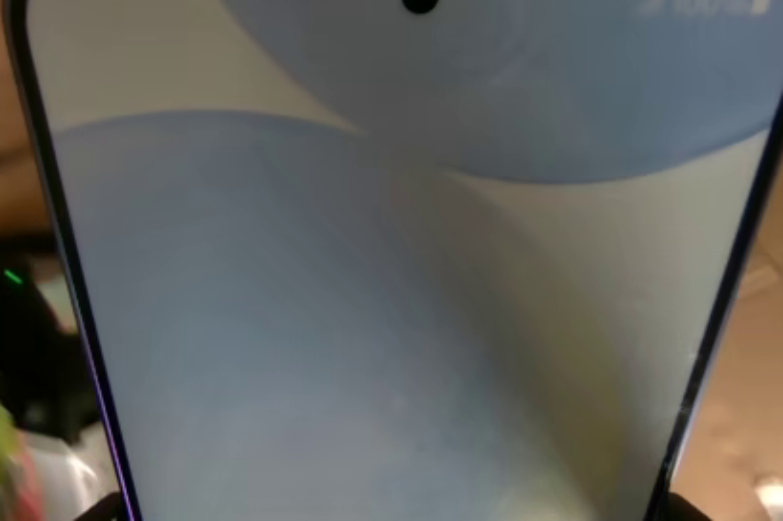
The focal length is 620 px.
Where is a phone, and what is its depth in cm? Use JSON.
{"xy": [406, 171], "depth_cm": 6.2}
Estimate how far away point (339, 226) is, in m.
0.07
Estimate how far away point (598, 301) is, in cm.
6.9
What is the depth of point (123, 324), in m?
0.07
